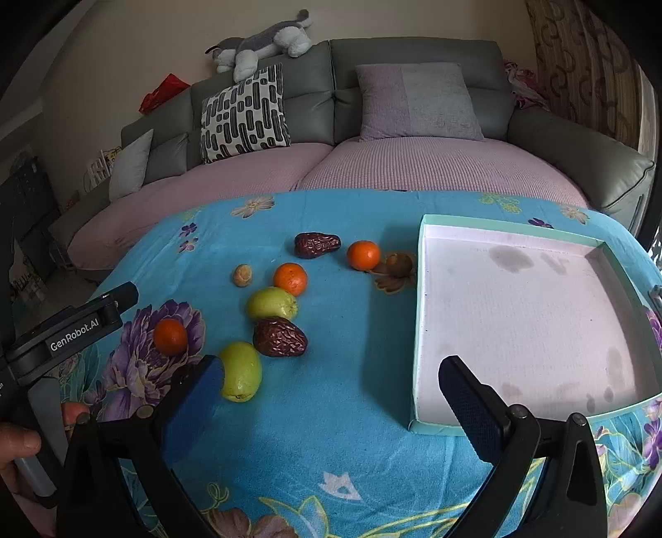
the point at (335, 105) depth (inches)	33.6
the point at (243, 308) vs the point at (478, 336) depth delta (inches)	2.9
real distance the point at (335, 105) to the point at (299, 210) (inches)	30.4
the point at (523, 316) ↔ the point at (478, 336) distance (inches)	2.3
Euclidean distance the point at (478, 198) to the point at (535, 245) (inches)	5.6
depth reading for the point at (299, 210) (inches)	15.6
